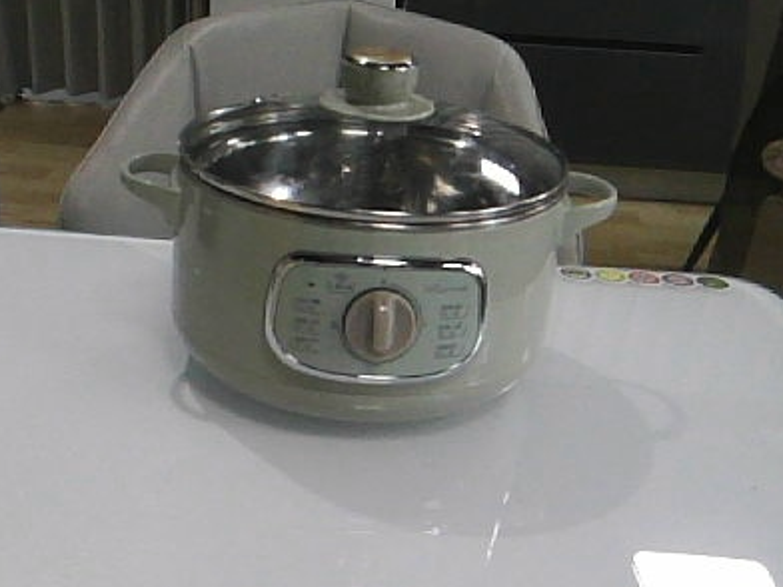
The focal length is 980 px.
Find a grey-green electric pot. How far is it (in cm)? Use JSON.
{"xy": [370, 236], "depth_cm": 50.7}
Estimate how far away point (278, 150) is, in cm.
58.4
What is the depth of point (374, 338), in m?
0.525
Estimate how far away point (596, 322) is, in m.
0.737
